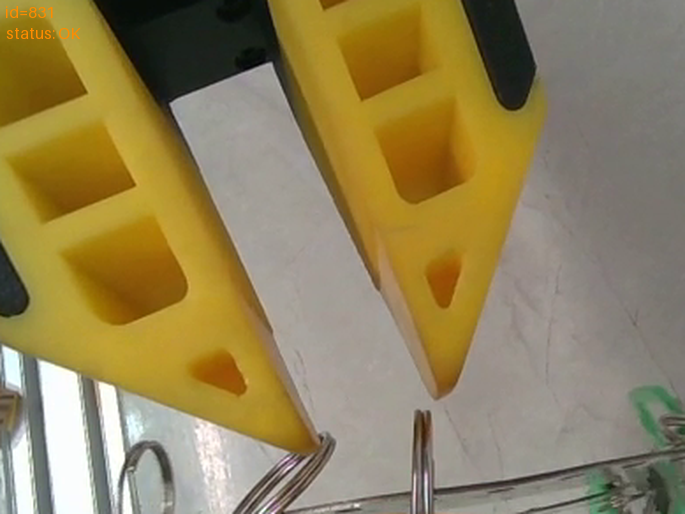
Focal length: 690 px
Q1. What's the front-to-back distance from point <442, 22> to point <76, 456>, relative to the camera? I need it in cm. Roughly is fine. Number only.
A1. 26

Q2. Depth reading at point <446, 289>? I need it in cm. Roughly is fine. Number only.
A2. 9

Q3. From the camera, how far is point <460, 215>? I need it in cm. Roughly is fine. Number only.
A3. 8

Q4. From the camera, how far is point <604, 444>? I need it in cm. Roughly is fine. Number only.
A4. 30

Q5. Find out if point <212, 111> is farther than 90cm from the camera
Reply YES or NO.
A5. NO

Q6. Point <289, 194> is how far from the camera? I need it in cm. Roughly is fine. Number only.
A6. 37

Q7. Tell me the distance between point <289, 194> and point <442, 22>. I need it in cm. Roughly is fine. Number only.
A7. 29

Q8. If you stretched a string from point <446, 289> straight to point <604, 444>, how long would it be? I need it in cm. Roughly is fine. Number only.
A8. 26

